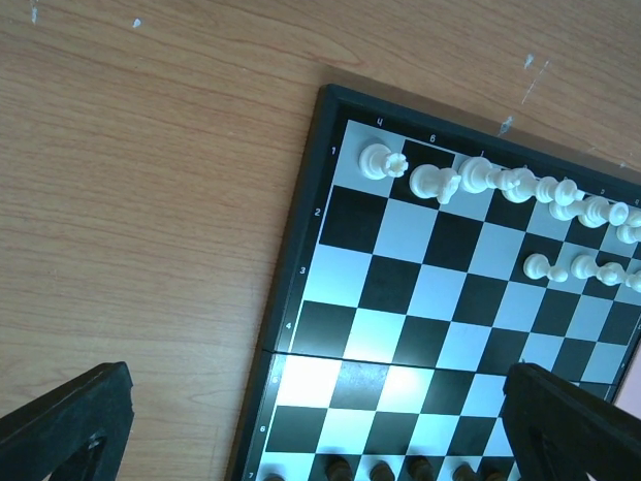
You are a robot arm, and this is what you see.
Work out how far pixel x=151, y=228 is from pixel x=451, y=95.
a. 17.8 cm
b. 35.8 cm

a

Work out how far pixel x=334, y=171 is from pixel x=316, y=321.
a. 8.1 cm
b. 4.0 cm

a

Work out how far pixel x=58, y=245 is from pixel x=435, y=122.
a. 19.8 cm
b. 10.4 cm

a

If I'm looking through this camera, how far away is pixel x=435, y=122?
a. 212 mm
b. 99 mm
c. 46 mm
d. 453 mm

a

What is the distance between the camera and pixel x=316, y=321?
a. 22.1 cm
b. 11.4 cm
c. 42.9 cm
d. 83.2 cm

a

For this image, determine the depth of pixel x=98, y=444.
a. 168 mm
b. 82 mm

b

